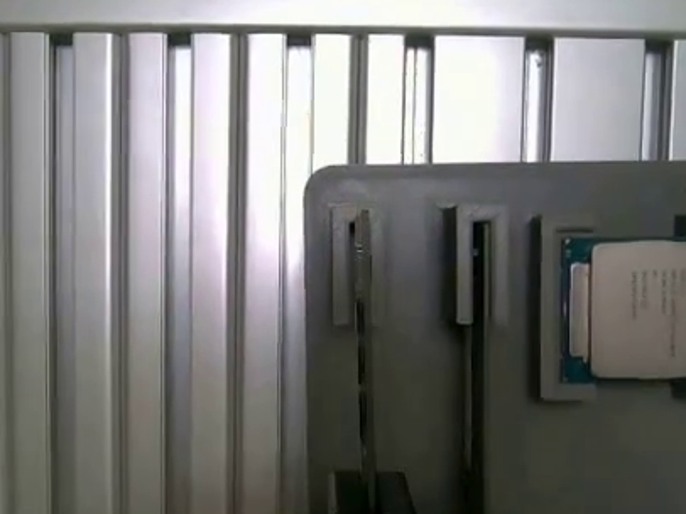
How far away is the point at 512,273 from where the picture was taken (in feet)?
0.711

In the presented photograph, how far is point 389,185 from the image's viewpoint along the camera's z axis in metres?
0.218

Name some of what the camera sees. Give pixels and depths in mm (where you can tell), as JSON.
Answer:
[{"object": "flat grey plastic holder", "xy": [619, 477], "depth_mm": 218}, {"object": "thin edge-on ram", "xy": [360, 357]}]

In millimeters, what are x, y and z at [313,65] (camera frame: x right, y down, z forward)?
(-10, -64, 226)

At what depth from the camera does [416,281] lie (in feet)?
0.712

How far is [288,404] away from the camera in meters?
0.225

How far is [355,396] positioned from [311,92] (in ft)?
0.336

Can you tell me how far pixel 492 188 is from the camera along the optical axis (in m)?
0.219

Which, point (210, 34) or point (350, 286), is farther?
point (210, 34)

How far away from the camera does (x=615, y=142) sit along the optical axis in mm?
226

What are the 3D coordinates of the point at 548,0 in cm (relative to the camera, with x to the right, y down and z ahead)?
(6.8, -8.5, 22.8)

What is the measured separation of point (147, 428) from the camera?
22.4 cm

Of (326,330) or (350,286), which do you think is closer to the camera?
(350,286)

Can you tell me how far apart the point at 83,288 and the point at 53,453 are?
59 millimetres

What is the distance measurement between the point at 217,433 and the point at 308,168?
96mm

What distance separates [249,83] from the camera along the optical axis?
8.89 inches

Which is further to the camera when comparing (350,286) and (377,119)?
(377,119)

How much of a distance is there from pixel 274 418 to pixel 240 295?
0.044 m
